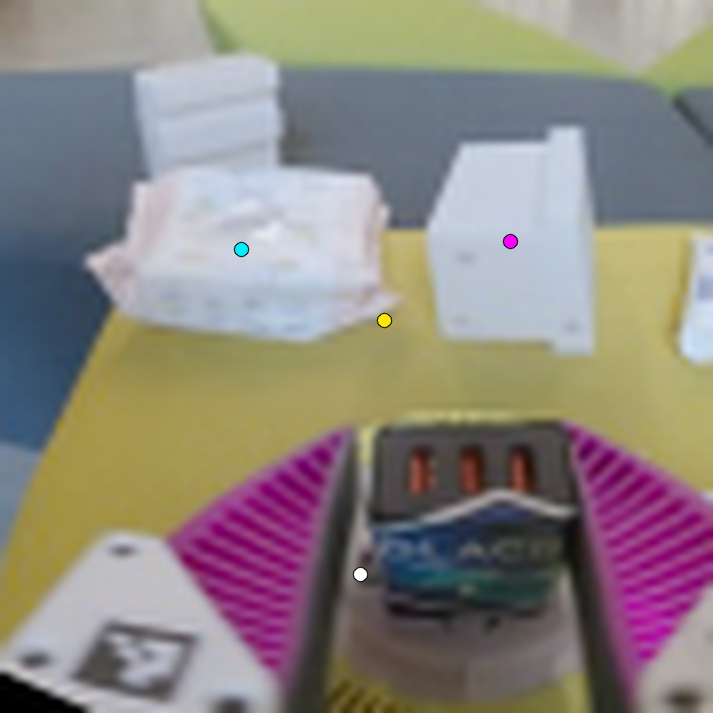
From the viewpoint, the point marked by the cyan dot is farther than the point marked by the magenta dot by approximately 4.5 cm.
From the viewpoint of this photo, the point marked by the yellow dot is 35.4 cm away.
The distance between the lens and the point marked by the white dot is 19.4 cm.
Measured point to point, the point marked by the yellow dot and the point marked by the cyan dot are 8.0 cm apart.
